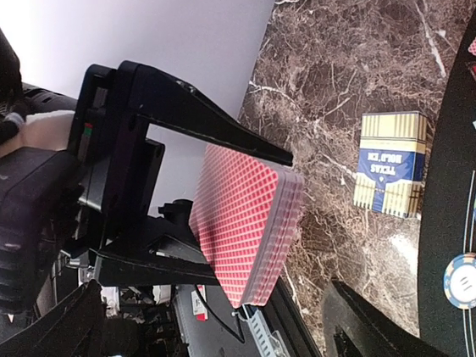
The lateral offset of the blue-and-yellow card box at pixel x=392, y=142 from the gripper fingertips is 16 centimetres to the right.
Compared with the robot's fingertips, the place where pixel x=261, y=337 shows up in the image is lower.
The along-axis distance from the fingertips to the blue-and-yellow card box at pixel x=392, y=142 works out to 14 centimetres.
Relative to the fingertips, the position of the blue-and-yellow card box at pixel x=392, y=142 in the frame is higher.
